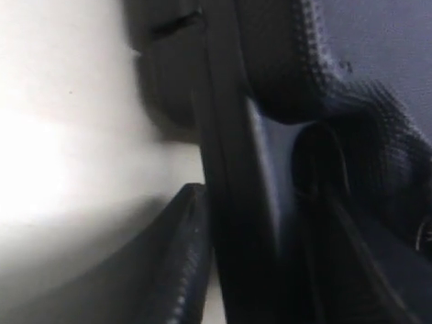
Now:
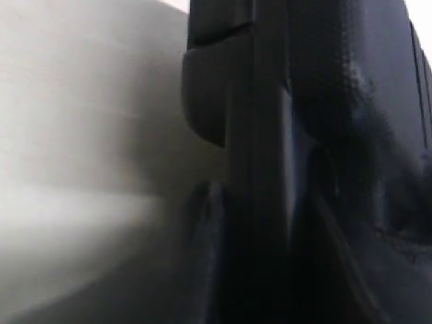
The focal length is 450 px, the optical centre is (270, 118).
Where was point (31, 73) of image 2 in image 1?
out of view
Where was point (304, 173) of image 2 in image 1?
moved
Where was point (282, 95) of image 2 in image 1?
moved
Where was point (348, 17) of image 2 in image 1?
moved
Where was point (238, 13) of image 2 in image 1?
moved
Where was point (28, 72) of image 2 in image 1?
out of view
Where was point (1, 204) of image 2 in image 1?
out of view
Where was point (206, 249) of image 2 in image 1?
on the gripper
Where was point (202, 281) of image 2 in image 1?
on the gripper
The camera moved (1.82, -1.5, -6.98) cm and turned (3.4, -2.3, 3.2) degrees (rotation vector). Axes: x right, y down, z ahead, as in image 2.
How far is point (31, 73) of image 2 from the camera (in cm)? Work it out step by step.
Same point in image 1: out of view, so can't triangulate
Depth by eye ~ 17.2 cm
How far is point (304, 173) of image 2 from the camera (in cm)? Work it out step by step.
Same point in image 1: it moved, so can't triangulate
Depth by eye ~ 10.4 cm
